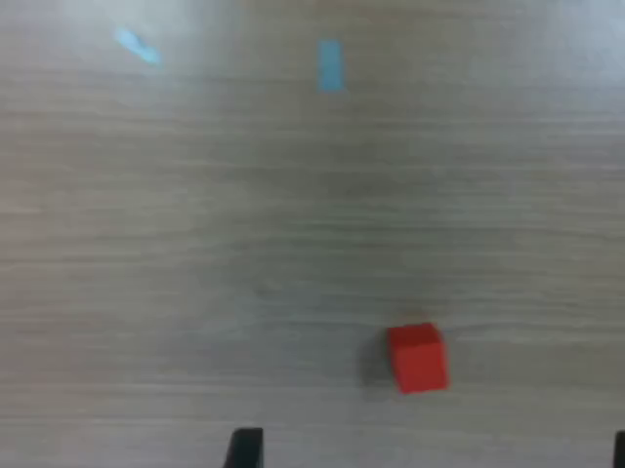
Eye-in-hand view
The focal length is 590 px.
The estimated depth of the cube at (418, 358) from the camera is 29.2 cm.
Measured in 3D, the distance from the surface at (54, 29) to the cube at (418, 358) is 23.5 cm.
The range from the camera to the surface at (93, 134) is 29.6 cm.
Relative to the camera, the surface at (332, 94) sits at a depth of 29.5 cm.
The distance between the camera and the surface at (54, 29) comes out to 28.6 cm.
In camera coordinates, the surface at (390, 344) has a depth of 31.0 cm.
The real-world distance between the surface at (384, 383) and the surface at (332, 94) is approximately 15.7 cm.
